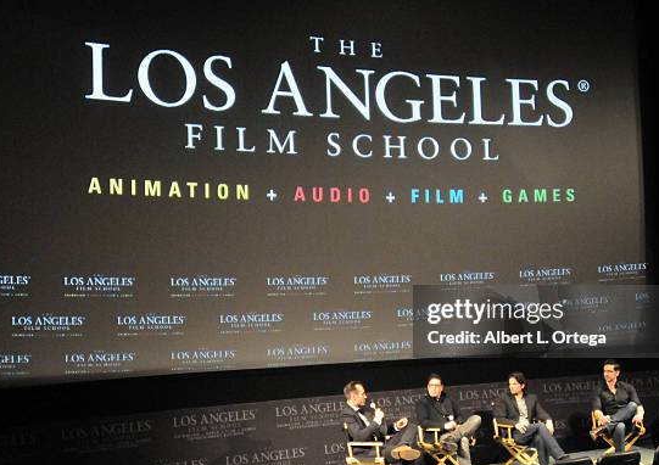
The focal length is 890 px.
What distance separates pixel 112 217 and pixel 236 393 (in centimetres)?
168

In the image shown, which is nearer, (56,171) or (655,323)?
(56,171)

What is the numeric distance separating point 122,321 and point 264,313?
1.11m

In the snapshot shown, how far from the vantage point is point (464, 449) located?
705cm

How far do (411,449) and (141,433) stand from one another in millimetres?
2006

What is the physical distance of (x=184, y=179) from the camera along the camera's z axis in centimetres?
680

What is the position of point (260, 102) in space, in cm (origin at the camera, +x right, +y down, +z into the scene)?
(-55, -103, 706)

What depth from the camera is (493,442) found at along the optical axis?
25.4ft

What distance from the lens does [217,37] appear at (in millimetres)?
6930

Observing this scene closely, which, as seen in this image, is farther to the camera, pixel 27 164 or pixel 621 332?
pixel 621 332

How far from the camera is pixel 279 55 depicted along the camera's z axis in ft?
23.4

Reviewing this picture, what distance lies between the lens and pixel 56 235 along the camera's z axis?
20.9ft

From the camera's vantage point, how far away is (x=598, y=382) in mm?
7962

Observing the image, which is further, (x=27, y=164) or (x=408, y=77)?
(x=408, y=77)

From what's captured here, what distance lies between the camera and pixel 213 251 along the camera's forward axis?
687cm

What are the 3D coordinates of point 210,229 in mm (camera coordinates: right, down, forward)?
(-923, -24, 6870)

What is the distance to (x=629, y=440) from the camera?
802cm

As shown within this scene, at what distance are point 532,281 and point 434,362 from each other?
1141 millimetres

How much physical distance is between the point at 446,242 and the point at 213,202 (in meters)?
2.04

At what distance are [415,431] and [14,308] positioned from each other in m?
3.16

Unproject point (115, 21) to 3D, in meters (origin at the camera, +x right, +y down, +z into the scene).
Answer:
(-1.59, -1.57, 6.60)
